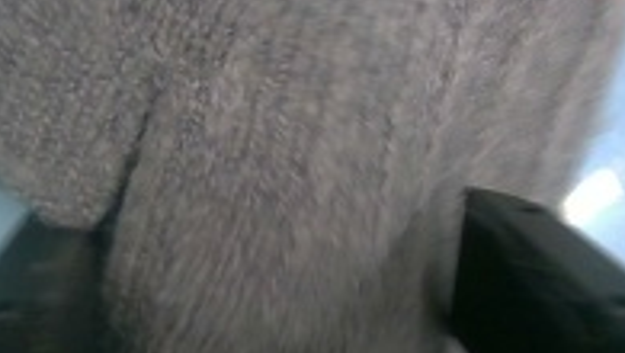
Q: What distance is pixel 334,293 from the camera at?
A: 9.9 cm
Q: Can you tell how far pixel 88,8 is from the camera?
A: 9.4 cm
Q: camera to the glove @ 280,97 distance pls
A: 9.9 cm
